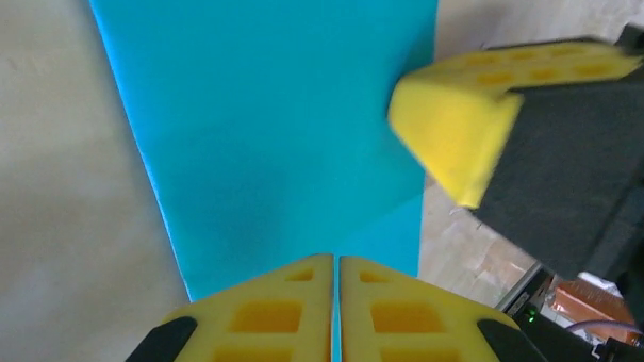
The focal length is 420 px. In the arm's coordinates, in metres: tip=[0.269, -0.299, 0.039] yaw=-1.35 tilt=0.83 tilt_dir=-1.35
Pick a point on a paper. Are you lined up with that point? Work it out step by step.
Paper: at (266, 55)
Spot straight below the gripper: (267, 226)
Gap right in the image: about 0.003 m
Gap up in the image: about 0.044 m
Image right, in the arm's axes = (cos(yaw), sin(yaw)) = (cos(-1.35), sin(-1.35)) = (0.219, -0.976)
Image up, in the arm's axes = (-sin(yaw), cos(yaw)) = (0.976, 0.219)
Move = gap right * image right + gap up * image up = 0.003 * (0.219, -0.976) + 0.044 * (0.976, 0.219) = (0.044, 0.007) m
Goal = tip + move = (0.269, -0.299) + (0.044, 0.007) = (0.313, -0.292) m
Length of the move = sqrt(0.044^2 + 0.007^2) = 0.045 m
Lined up (within 0.02 m)? 0.045 >= 0.02, so no
